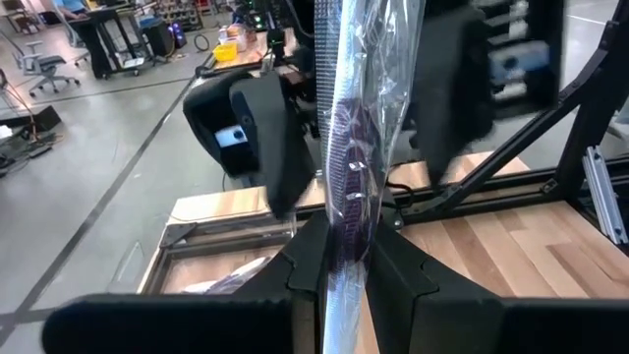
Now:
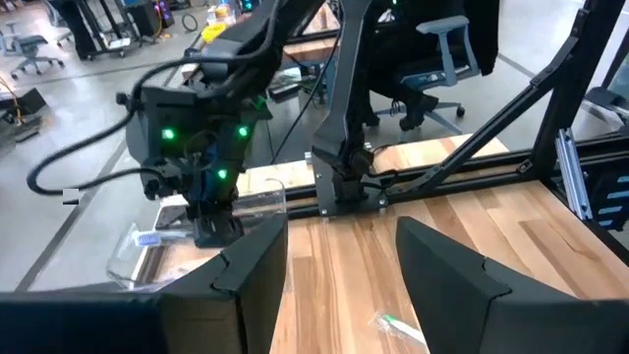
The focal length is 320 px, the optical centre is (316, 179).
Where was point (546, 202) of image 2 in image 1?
[575, 224]
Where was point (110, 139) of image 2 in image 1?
[121, 155]
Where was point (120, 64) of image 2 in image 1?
[133, 82]
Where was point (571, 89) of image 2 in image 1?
[599, 106]
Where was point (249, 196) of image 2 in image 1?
[256, 215]
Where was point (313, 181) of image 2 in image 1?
[323, 200]
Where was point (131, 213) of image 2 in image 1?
[136, 232]
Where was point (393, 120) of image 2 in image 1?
[403, 138]
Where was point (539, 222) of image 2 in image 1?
[568, 246]
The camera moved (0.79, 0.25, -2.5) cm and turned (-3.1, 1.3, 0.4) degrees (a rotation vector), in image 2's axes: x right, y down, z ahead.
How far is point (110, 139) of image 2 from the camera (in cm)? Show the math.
Match in image 1: (121, 155)
Lens distortion: small
Corrected for the turn = (121, 155) rotated by (3.1, -1.3, -0.4) degrees = (110, 138)
Parallax in y = 138 − 139 = -1 px, too small to triangulate
Estimated depth ≈ 286.3 cm
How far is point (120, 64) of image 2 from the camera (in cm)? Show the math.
Match in image 1: (133, 82)
Lens distortion: small
Corrected for the turn = (133, 82) rotated by (3.1, -1.3, -0.4) degrees = (119, 63)
Parallax in x = 119 − 120 = -1 px, too small to triangulate
Estimated depth ≈ 436.0 cm
